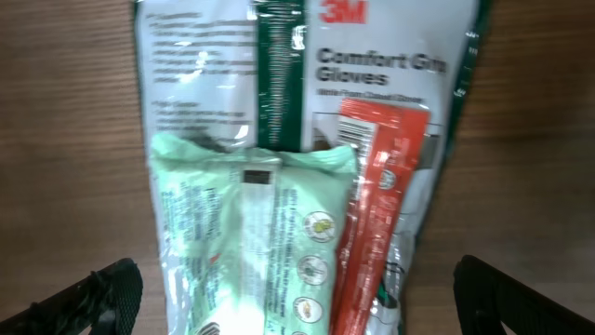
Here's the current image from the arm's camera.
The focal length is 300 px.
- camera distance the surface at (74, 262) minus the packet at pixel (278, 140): 48 millimetres
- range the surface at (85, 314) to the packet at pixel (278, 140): 86 millimetres
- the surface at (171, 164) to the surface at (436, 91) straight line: 106 millimetres
